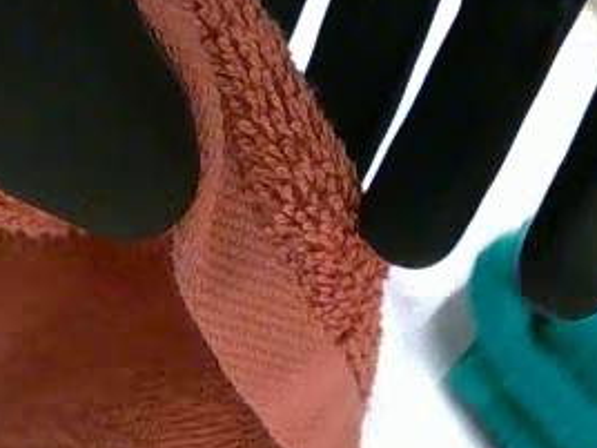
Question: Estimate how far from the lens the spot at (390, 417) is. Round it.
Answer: 31 centimetres

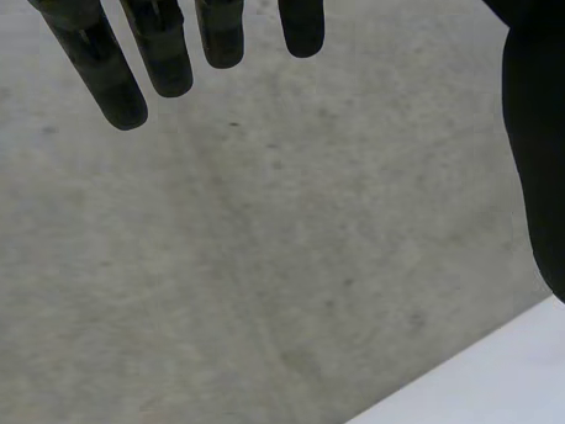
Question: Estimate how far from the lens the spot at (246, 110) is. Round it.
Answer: 66 centimetres

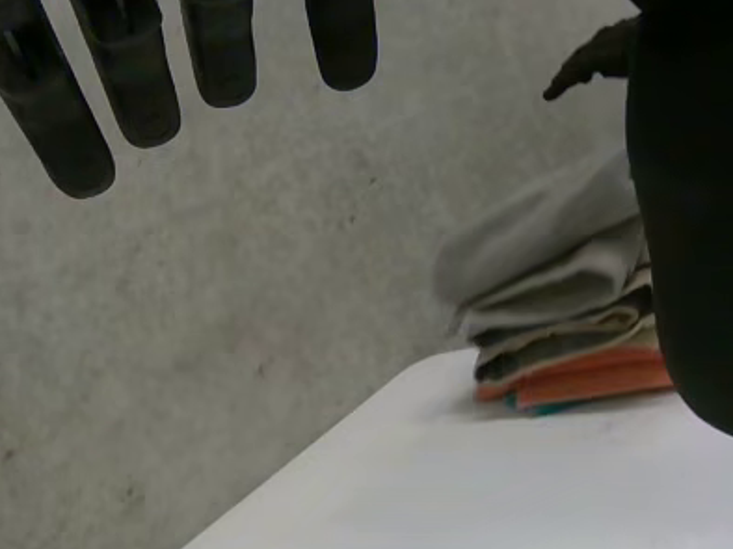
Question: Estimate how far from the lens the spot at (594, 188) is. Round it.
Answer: 52 centimetres

